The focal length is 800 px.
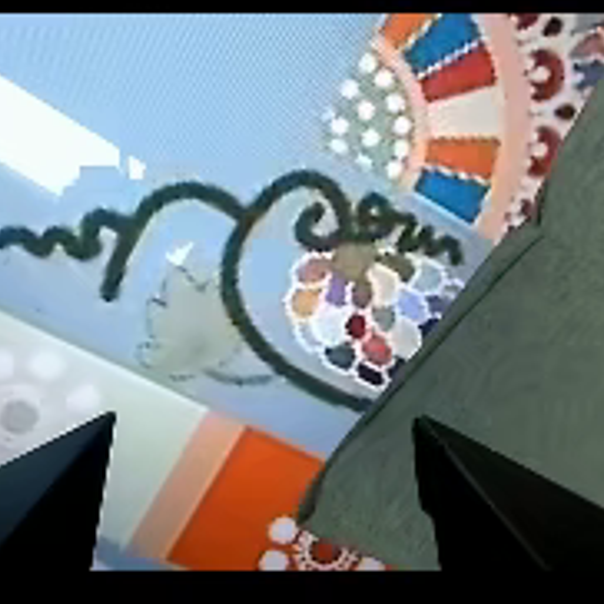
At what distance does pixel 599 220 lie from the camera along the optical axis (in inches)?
13.33

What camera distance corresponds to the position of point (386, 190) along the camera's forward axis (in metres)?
0.331

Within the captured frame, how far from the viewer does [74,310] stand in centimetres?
31.9

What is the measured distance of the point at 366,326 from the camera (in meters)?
0.346

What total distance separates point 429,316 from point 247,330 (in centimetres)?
8.0

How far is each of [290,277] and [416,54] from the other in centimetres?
10.2

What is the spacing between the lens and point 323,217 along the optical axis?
0.329 metres

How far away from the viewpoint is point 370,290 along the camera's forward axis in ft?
1.122

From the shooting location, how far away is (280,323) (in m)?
0.338

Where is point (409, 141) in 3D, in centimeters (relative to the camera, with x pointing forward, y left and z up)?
(32.7, -4.4, 6.5)

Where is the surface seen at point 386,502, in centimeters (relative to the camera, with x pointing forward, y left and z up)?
(35.4, -3.7, -8.9)

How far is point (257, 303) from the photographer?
334 millimetres

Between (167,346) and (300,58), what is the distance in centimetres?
12.8

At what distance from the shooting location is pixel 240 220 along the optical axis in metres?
0.323

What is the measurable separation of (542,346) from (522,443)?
4.4 centimetres

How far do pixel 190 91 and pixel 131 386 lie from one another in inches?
4.87

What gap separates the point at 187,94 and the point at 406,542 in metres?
0.215

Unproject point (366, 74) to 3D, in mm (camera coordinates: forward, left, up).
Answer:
(316, -25, 90)
